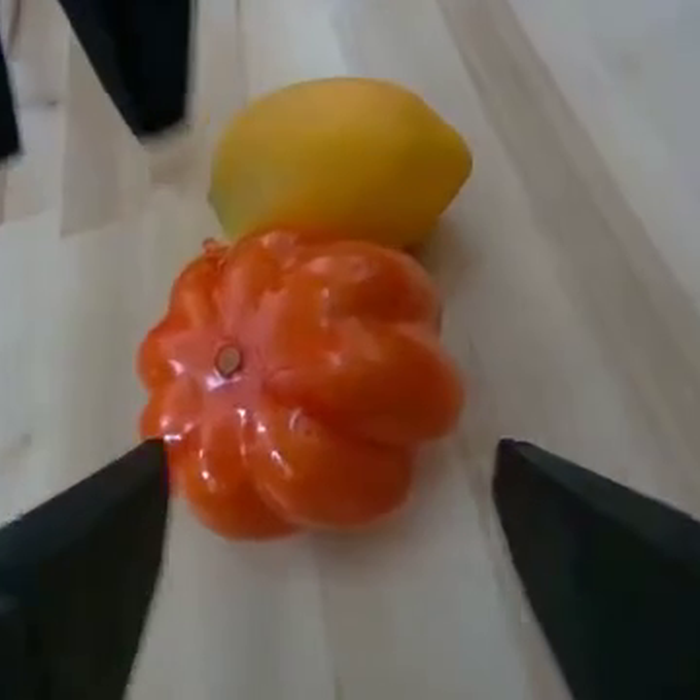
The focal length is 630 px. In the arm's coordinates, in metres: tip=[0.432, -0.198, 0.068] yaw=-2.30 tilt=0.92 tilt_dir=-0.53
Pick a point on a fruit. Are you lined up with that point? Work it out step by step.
Fruit: pixel (300, 378)
Spot straight below the gripper: (360, 513)
Gap right in the image ≈ -0.009 m
Gap up in the image ≈ 0.023 m
Image right, in the arm's axes = (cos(yaw), sin(yaw)) = (cos(-2.30), sin(-2.30)) = (-0.666, -0.746)
Image up, in the arm's axes = (-sin(yaw), cos(yaw)) = (0.746, -0.666)
Move = gap right × image right + gap up × image up = -0.009 × (-0.666, -0.746) + 0.023 × (0.746, -0.666) = (0.023, -0.009) m
Goal = tip + move = (0.432, -0.198) + (0.023, -0.009) = (0.455, -0.207) m
Distance to move = √(0.023² + (-0.009)²) = 0.025 m
Lined up (within 0.02 m)? 0.025 ≥ 0.02, so no
